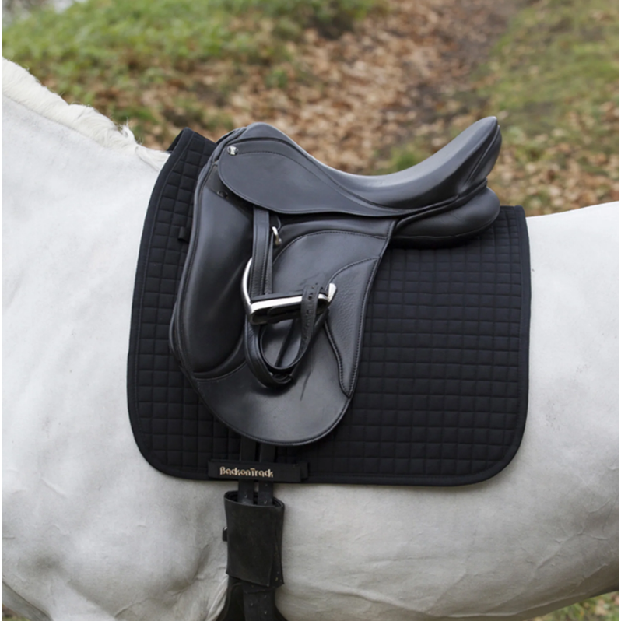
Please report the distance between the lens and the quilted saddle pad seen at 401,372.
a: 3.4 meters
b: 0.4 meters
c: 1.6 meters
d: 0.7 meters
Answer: c
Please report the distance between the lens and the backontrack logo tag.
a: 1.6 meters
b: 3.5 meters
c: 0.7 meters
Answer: a
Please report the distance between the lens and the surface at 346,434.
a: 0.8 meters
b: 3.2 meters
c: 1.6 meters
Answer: c
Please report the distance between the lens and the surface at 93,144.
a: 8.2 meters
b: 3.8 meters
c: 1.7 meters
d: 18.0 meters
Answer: c
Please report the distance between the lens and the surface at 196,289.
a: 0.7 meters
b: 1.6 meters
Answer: b
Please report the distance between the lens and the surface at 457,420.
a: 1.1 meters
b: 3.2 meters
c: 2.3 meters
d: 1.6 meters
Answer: d
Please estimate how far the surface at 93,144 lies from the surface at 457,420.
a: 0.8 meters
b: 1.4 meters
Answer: a
